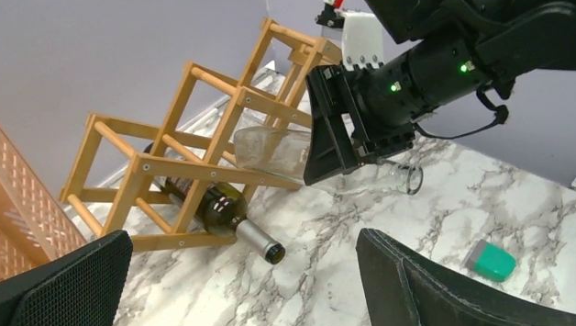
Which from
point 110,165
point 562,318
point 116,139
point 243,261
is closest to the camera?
point 562,318

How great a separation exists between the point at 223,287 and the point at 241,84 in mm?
313

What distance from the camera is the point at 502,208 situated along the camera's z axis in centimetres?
63.2

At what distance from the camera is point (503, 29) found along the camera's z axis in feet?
0.90

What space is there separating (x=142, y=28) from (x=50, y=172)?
29.7cm

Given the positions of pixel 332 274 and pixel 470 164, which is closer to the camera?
pixel 332 274

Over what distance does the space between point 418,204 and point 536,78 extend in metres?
0.26

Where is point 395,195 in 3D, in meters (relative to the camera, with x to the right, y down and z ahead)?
(0.177, 0.054, 0.666)

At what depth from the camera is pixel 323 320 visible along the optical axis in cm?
52.0

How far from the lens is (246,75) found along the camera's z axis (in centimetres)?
63.3

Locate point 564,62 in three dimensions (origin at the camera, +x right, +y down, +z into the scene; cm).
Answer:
(18.0, -6.5, 27.4)

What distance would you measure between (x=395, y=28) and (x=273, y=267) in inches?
15.19

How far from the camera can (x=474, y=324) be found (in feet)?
0.24

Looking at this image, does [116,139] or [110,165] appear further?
[110,165]

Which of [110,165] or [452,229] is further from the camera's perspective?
[110,165]

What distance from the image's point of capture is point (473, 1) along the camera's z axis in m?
0.28

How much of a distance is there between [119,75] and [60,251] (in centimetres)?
34.0

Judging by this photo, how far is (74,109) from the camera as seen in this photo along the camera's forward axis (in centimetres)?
65.0

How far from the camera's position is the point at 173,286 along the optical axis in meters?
0.57

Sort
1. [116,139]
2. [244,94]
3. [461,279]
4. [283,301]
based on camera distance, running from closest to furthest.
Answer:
[461,279]
[116,139]
[244,94]
[283,301]

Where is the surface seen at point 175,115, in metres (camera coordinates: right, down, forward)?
(-0.161, -0.068, 0.565)

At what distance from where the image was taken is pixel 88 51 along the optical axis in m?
0.63

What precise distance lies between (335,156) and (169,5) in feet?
1.63
